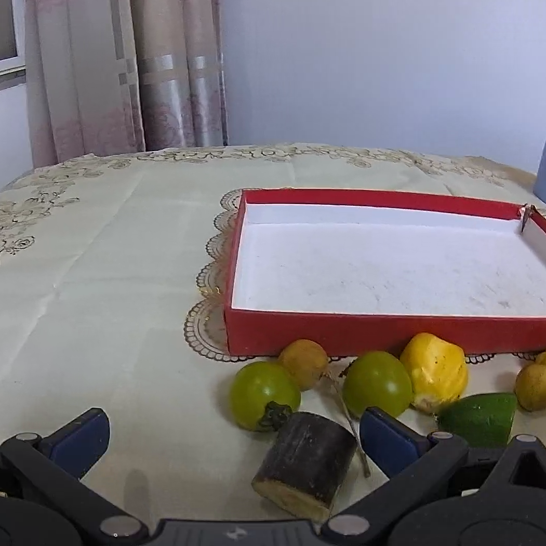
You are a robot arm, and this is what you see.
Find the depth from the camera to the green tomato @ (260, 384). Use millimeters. ~174 millimeters
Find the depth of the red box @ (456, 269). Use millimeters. ~288 millimeters
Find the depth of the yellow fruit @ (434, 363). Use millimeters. ~182 millimeters
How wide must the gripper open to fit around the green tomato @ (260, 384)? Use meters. ~0.033 meters
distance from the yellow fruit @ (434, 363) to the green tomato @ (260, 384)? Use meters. ~0.092 meters
